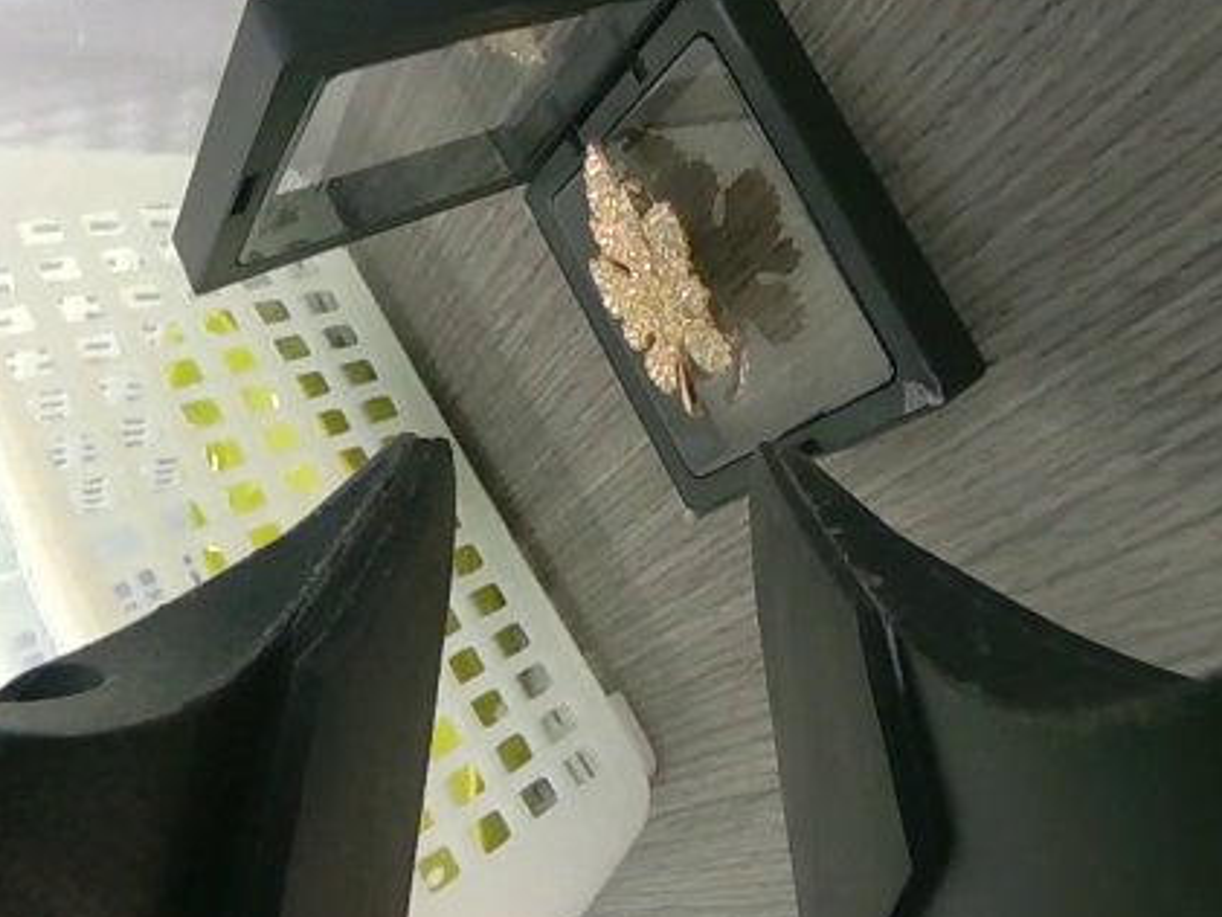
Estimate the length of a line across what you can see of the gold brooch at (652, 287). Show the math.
Actual size ≈ 4.2 cm
Edges: (592, 145), (692, 380)
Size in the image = √((692 − 592)² + (380 − 145)²) = 255 px
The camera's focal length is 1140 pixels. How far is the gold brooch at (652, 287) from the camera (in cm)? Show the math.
Depth = focal length × actual size / size in the image = 1140 × 4.2 / 255 = 18.8 cm
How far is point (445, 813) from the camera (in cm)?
22.3
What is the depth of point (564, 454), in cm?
25.5
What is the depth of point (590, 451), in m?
0.246
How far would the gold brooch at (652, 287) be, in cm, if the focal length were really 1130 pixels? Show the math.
Depth = focal length × actual size / size in the image = 1130 × 4.2 / 255 = 18.6 cm
